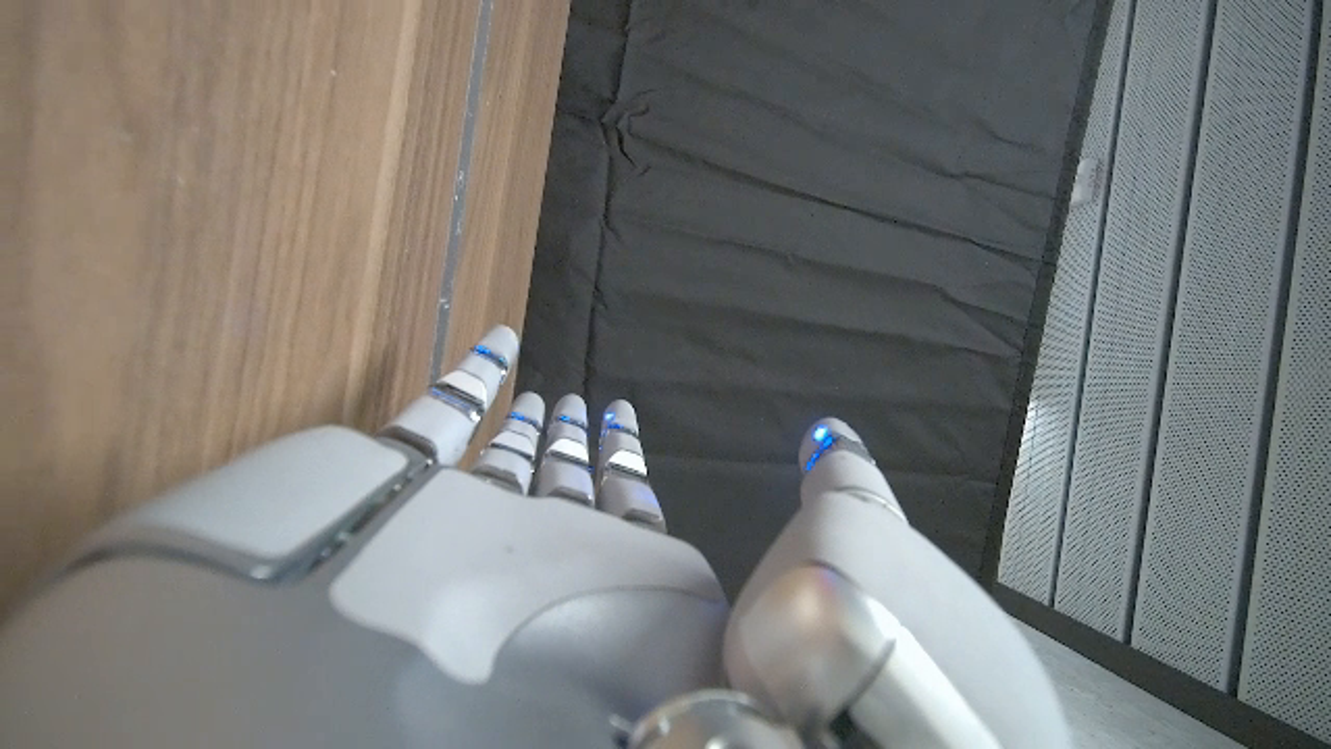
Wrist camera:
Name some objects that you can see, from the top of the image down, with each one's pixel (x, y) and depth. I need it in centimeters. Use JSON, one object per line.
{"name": "gray perforated metal panel", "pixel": [1169, 38], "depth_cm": 128.4}
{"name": "brown wooden panel", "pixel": [523, 61], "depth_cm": 33.5}
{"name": "black fabric sheet", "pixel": [760, 221], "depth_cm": 66.9}
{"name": "brown wooden panel", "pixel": [225, 221], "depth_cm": 10.3}
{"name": "gray perforated metal panel", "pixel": [1036, 506], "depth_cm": 147.0}

